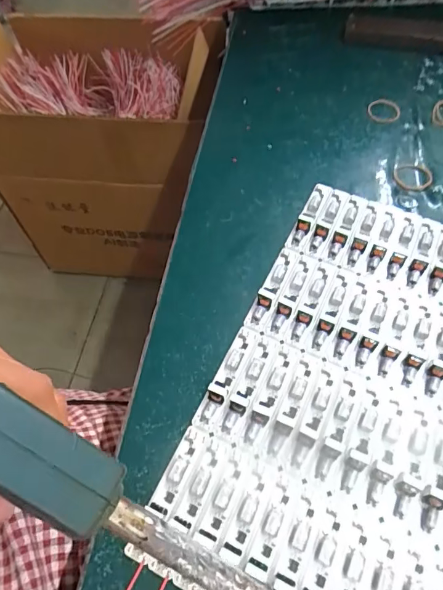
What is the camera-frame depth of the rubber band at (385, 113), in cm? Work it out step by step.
Edges: (366, 111), (400, 111)
True span across the line of sight ≈ 3.3 cm
Apparent span = 400 - 366 = 34 px
Focal length ≈ 440 px
Depth = focal length × true span / apparent span = 440 × 3.3 / 34 = 42.7 cm
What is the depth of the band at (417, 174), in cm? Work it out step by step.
Edges: (392, 177), (432, 177)
True span across the line of sight ≈ 3.4 cm
Apparent span = 432 - 392 = 40 px
Depth = focal length × true span / apparent span = 440 × 3.4 / 40 = 37.4 cm
